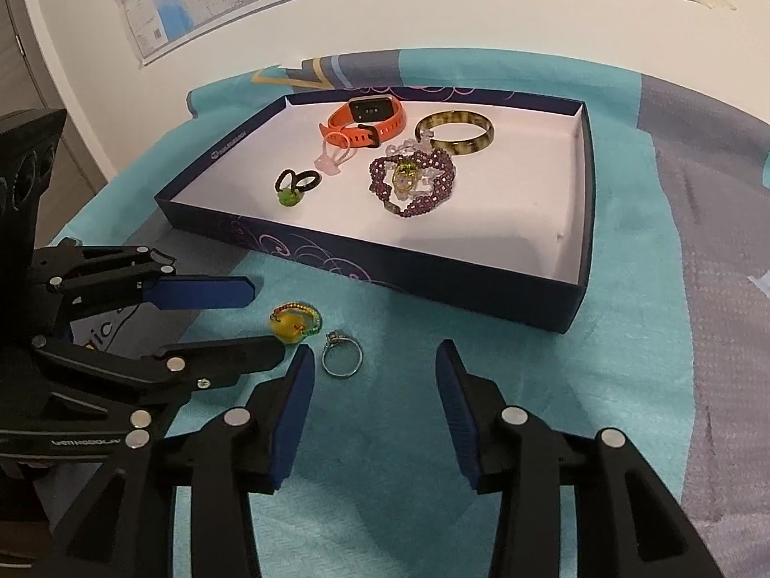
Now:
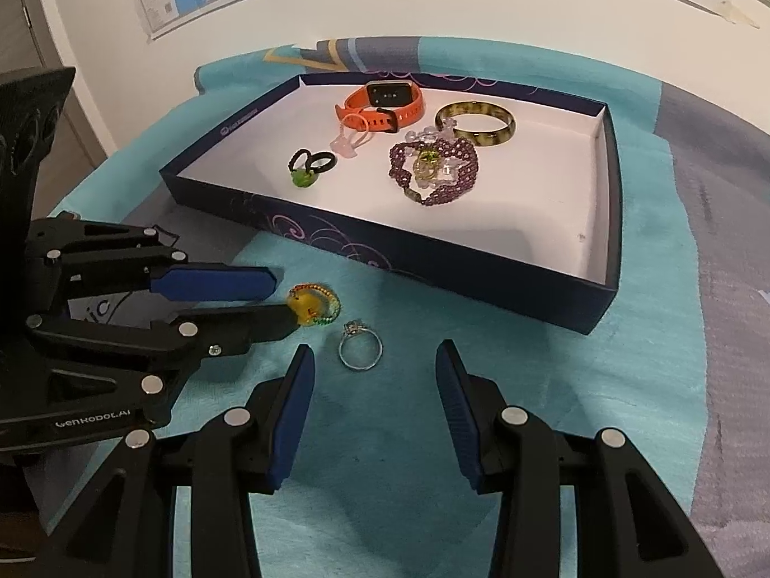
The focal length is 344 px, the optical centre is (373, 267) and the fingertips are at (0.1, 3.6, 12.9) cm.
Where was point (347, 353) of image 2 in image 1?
[329, 362]
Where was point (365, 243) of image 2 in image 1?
[345, 257]
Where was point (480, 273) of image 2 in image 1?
[454, 280]
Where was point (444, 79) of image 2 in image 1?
[422, 90]
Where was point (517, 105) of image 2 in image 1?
[496, 110]
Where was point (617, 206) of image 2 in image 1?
[591, 203]
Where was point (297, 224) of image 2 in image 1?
[282, 242]
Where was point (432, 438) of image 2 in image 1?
[411, 439]
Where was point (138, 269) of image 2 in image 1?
[133, 286]
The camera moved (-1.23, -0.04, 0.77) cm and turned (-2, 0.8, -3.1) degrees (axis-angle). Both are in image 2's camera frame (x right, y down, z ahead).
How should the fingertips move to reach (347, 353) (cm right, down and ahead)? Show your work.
Match in image 1: (329, 362)
Lens distortion: small
With the camera's turn undone = (329, 362) rotated by (2, -0.8, 3.1) degrees = (320, 347)
Parallax in x = 320 − 347 = -27 px
Pixels from centre = 320 − 373 = -53 px
Depth = (focal length × move right − pixels from centre × move ahead) / parallax = (344 × (-1.23) − (-53) × 0.77) / (-27) = (-423.12 − (-40.81)) / (-27) = -382.31 / (-27) = 14.2 cm
Right of the camera = (x − centre x) × depth / focal length = (347 − 373) × 14.2 / 344 = -1.1 cm
Down from the camera = (y − centre y) × depth / focal length = (353 − 267) × 14.2 / 344 = 3.6 cm
From the fingertips = (right, down, depth) − fingertips = (-1.1, 3.6, 14.2) − (0.1, 3.6, 12.9) = (-1.2, 0.0, 1.3) cm
If I closed now, would that point be between the fingertips? maybe
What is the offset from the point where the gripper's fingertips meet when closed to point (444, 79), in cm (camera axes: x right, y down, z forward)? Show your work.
Match in image 1: (422, 90)
Lens distortion: too large to triangulate
Depth by eye ≈ 25.2 cm
Right of the camera ≈ 5.9 cm
Down from the camera ≈ -15.8 cm
From the fingertips = (right, down, depth) − fingertips = (5.9, -15.8, 25.2) − (0.1, 3.6, 12.9) = (5.8, -19.4, 12.3) cm
If I closed now, would that point be between the fingertips? no
